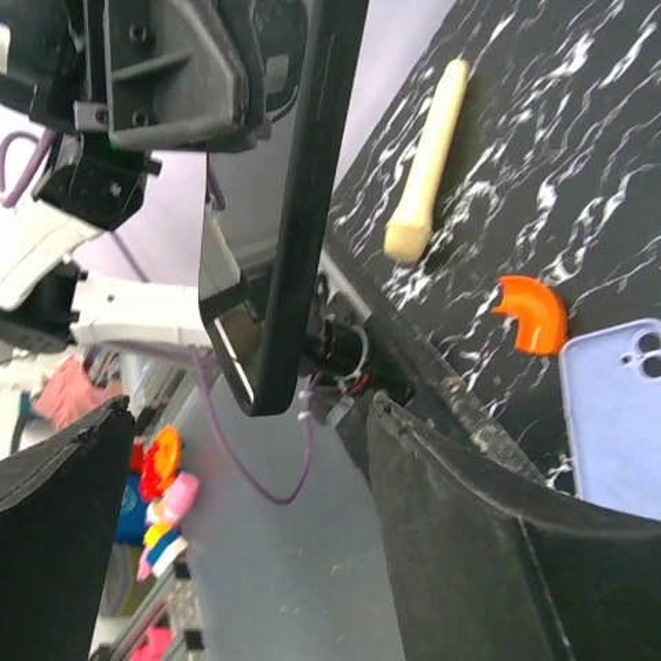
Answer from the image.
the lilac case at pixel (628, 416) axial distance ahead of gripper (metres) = 0.12
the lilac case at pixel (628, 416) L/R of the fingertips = right
